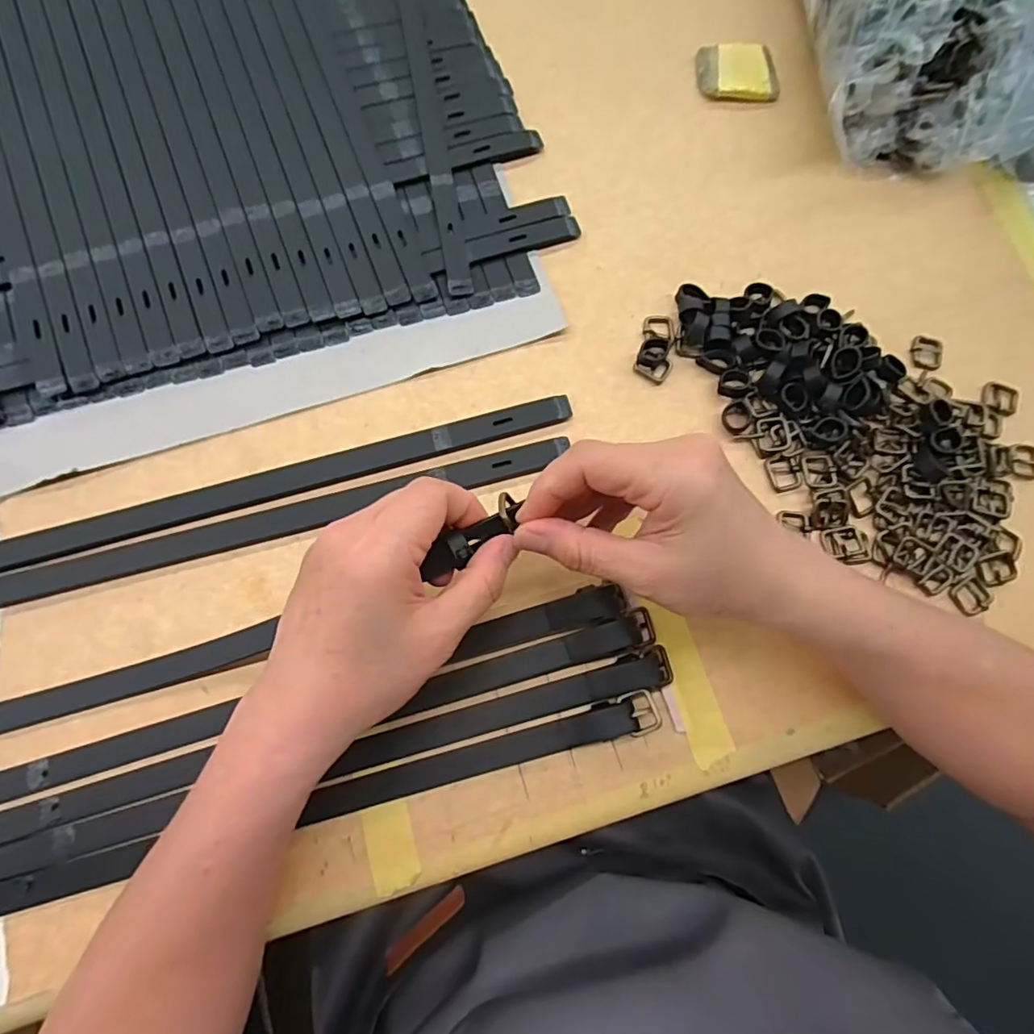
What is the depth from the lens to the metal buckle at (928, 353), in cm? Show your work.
Edges: (925, 336), (926, 371)
True size across the line of sight ≈ 2.4 cm
Size in the image = √((926 - 925)² + (371 - 336)²) = 35 px
Focal length ≈ 560 px
Depth = focal length × true size / size in the image = 560 × 2.4 / 35 = 38.4 cm
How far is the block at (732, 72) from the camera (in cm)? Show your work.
Edges: (695, 72), (776, 72)
True size across the line of sight ≈ 6.0 cm
Size in the image = 776 - 695 = 81 px
Depth = focal length × true size / size in the image = 560 × 6.0 / 81 = 41.5 cm
